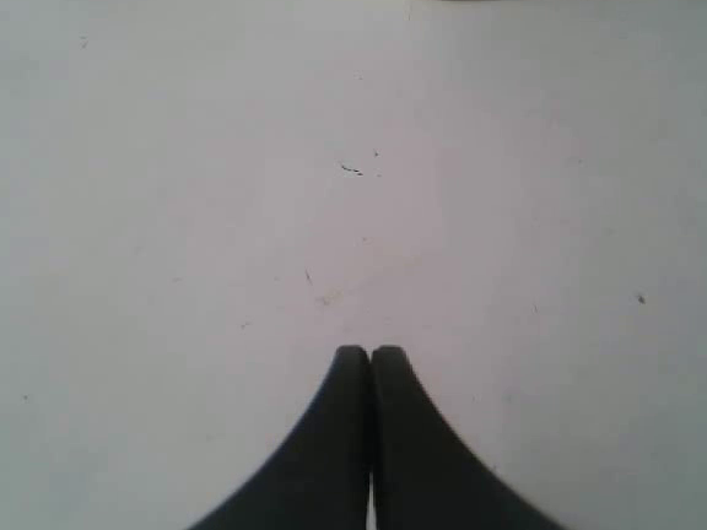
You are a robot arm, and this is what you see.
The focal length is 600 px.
(1) How far does the spot at (64, 328) lie from the point of view of this shot?
Solution: About 0.273 metres
(2) How far does the spot at (549, 358) lie from the point of view of this shot?
Solution: About 0.229 metres
(3) How far does the spot at (138, 428) lie from the point of view of this shot?
Solution: About 0.237 metres
(4) How far does the spot at (370, 314) lie from the point of view of this shot?
Solution: About 0.253 metres
